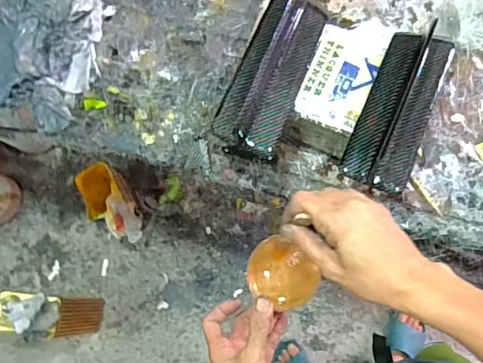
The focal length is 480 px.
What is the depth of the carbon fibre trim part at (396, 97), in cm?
66.6
